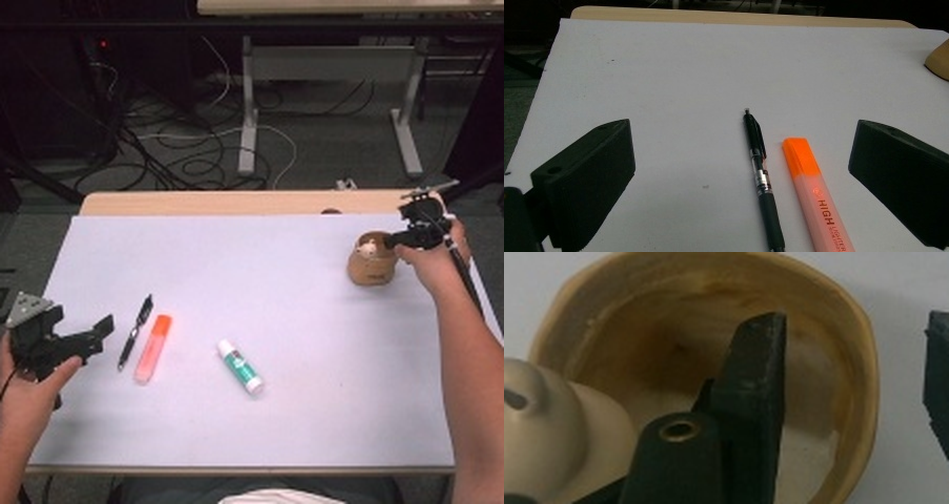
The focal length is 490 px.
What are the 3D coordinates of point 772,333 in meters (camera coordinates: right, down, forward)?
(0.009, -0.009, 0.093)

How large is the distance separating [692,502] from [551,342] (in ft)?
0.172

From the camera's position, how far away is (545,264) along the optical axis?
0.689 ft

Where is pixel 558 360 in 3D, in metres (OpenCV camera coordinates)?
(-0.032, -0.004, 0.102)

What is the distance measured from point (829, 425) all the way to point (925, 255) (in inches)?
3.13

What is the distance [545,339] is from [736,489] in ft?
0.152

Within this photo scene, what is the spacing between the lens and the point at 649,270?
10.2cm

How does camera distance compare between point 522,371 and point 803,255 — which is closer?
point 522,371

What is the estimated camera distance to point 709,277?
0.106 meters

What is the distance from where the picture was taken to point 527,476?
0.254 ft

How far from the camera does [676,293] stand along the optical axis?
0.119 meters

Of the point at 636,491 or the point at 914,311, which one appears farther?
the point at 914,311

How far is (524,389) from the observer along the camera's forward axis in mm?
82

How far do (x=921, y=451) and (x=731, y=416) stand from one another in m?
0.112

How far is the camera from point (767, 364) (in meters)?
0.082

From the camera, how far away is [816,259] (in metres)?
0.189

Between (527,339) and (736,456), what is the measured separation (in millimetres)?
150

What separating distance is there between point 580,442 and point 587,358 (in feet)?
0.140

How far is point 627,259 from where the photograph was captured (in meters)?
0.097

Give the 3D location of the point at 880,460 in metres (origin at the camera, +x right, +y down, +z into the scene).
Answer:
(0.054, 0.029, 0.165)

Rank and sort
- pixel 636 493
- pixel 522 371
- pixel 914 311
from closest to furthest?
pixel 636 493 < pixel 522 371 < pixel 914 311

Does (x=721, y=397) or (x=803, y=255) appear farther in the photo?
(x=803, y=255)

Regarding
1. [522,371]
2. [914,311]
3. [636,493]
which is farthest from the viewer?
[914,311]
